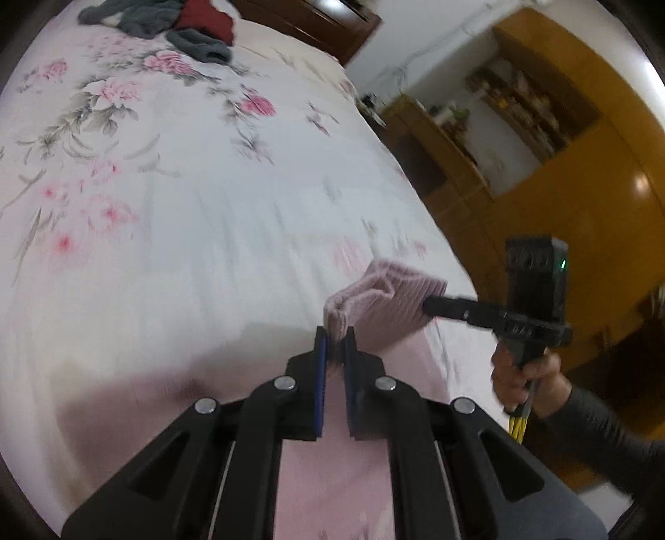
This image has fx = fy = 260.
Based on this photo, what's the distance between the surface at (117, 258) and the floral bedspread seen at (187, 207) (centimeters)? 10.8 centimeters
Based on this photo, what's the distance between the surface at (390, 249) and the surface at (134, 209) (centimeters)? 43.7 centimeters
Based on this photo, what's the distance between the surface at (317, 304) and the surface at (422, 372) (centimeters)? 20.5 centimeters
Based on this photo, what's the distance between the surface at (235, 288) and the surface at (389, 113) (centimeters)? 226.7 centimeters
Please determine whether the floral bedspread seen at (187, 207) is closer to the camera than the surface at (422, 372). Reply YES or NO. YES
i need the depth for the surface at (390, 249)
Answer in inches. 19.5 inches
